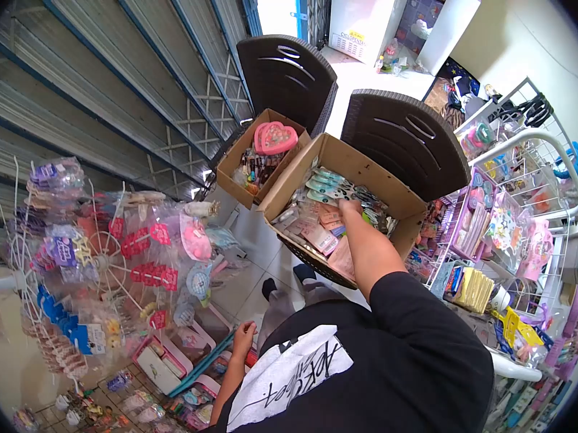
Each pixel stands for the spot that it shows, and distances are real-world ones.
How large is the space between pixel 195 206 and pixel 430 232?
32.73 inches

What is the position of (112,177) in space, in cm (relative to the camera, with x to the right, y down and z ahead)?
(-70.8, -15.2, 67.5)

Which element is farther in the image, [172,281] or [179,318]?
[179,318]

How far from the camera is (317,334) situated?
0.36 m

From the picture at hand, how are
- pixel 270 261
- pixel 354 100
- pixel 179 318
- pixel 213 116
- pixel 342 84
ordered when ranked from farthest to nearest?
1. pixel 342 84
2. pixel 270 261
3. pixel 213 116
4. pixel 354 100
5. pixel 179 318

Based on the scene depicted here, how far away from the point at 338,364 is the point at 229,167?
79.1 centimetres

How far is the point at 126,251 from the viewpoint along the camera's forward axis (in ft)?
1.24

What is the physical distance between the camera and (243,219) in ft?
4.55

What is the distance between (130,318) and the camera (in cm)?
37.7

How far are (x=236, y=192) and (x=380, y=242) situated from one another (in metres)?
0.56

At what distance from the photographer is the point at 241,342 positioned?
55.9 cm

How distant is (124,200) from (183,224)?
0.16 m

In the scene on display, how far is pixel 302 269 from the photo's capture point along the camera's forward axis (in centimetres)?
136.5

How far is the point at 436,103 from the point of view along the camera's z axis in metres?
1.41

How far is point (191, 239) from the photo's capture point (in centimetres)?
46.2

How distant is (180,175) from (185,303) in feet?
2.75

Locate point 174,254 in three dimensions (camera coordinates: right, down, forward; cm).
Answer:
(-23.5, 7.9, 41.2)

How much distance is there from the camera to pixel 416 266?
0.85 metres

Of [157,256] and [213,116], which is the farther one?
[213,116]

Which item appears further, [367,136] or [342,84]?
[342,84]

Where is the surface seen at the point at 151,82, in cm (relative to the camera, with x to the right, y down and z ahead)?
(-54.8, -54.1, 64.6)

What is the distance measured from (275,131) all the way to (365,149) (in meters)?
0.37

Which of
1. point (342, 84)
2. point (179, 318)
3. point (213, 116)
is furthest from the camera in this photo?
point (342, 84)
